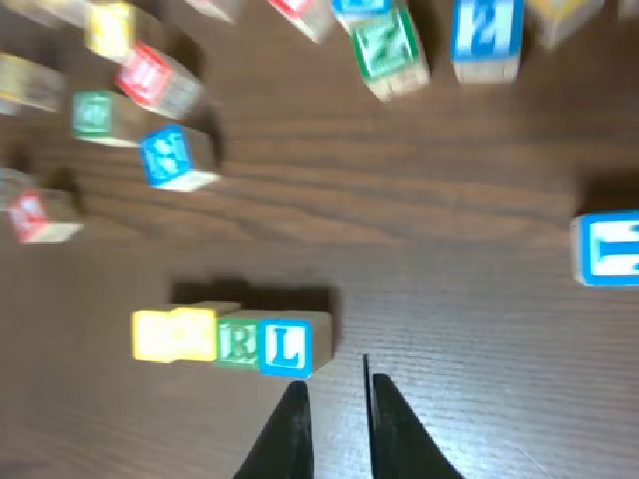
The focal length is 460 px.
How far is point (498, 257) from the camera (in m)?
0.23
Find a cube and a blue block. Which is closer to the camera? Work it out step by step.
Cube: pixel (394, 70), depth ≈ 21.7 cm
Blue block: pixel (285, 334), depth ≈ 24.2 cm
Depths: 21.7 < 24.2
Closer: cube
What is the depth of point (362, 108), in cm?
25.5
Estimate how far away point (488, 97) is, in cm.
23.0
